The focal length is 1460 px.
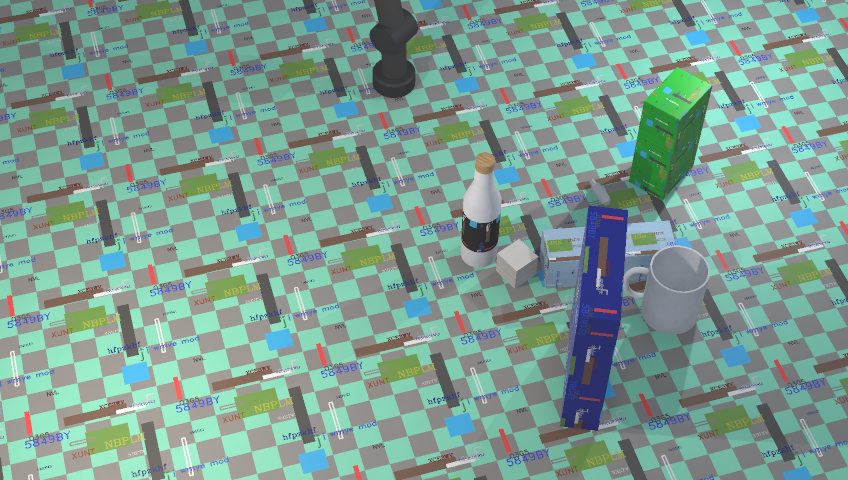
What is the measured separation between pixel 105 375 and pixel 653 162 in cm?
95.0

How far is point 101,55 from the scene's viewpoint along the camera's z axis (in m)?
2.670

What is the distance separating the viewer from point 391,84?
2.587 metres

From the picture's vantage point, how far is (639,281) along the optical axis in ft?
7.764

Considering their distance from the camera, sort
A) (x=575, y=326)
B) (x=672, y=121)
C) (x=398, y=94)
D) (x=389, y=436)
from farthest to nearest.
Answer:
(x=398, y=94), (x=672, y=121), (x=389, y=436), (x=575, y=326)

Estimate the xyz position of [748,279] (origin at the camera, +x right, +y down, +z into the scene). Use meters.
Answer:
(0.527, 0.064, 2.372)

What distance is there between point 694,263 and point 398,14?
2.171 feet

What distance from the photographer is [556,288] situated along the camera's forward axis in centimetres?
235.5

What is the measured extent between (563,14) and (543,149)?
0.347m

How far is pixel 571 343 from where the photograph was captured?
83.47 inches

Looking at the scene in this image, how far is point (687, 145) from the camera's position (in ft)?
7.960

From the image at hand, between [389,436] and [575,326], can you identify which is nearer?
[575,326]

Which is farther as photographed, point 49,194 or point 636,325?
point 49,194

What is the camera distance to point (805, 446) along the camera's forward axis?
7.150 ft

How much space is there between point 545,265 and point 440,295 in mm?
175

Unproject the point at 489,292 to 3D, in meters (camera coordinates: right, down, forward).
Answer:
(0.105, 0.084, 2.348)

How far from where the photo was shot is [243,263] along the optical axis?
7.800 feet
